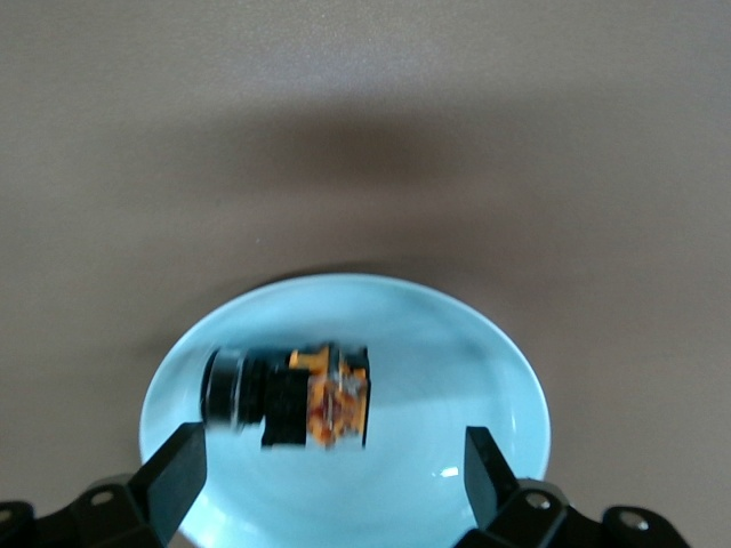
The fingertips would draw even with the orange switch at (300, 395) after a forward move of 1.5 cm.
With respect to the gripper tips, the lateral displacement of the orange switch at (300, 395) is 1.6 cm left.
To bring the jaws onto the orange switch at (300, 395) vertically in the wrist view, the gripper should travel 1.0 cm up.
